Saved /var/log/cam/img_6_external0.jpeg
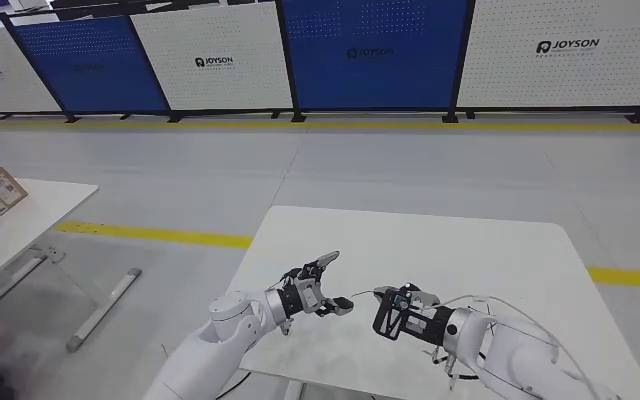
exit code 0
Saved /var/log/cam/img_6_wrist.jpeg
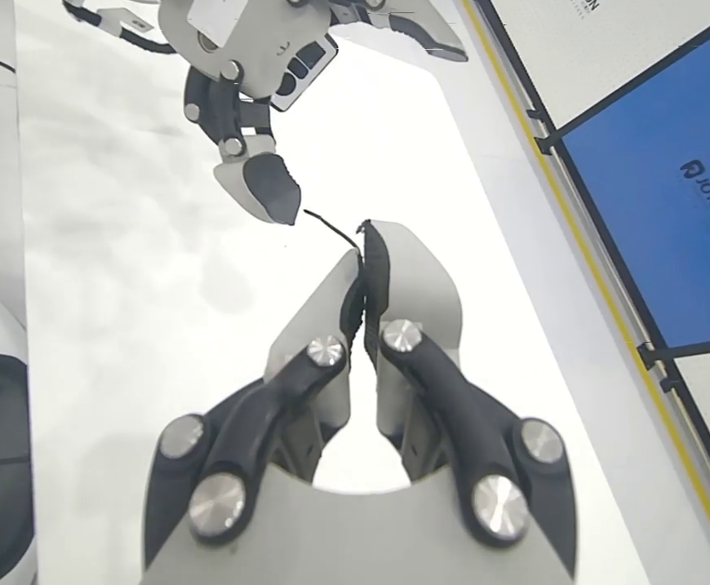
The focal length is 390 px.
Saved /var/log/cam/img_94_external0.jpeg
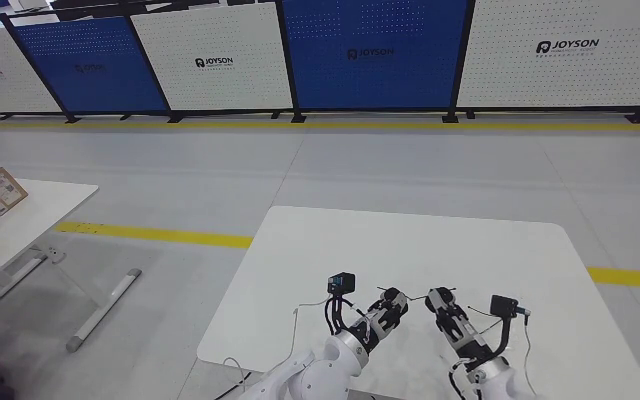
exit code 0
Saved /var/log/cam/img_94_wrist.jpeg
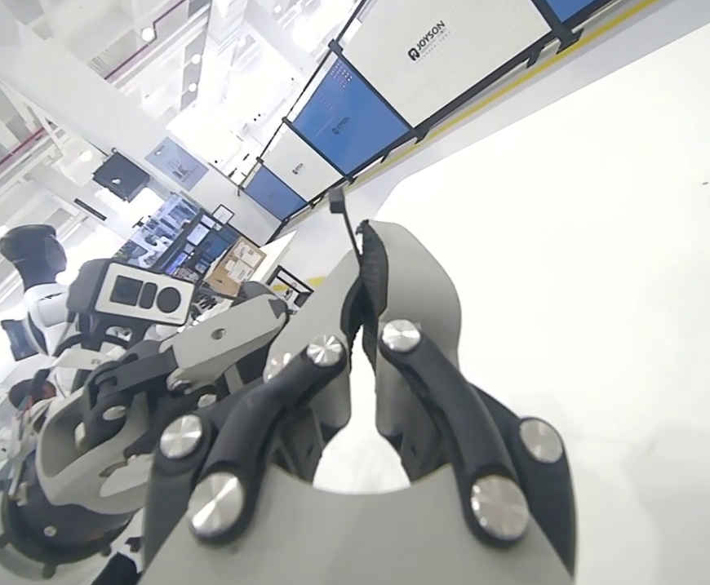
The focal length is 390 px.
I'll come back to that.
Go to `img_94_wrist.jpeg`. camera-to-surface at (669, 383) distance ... 18.9 cm.
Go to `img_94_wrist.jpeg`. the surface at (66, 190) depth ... 582.4 cm.
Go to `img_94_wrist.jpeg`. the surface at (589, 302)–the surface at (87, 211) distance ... 689.6 cm.
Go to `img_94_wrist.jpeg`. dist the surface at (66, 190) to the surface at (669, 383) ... 752.7 cm.
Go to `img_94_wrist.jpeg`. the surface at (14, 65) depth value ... 419.7 cm.
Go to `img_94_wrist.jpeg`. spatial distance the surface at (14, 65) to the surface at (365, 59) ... 443.5 cm.
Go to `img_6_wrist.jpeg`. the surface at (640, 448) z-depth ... 174.2 cm.
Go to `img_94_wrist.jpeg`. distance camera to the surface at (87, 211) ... 559.4 cm.
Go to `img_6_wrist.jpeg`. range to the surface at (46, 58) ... 29.5 cm.
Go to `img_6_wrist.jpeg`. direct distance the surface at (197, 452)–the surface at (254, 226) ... 30.7 cm.
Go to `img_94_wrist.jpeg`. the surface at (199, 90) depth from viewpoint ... 625.1 cm.
